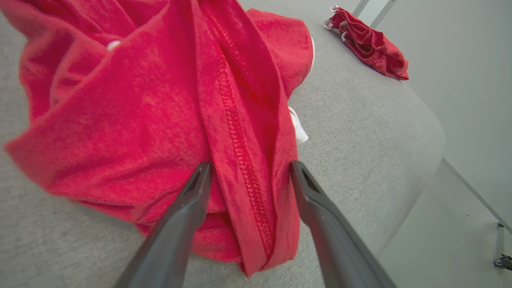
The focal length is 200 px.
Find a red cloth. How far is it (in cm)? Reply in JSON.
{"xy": [376, 51], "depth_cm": 34.8}
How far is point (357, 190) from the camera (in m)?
0.189
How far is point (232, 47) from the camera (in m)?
0.103
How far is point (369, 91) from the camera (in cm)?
30.5
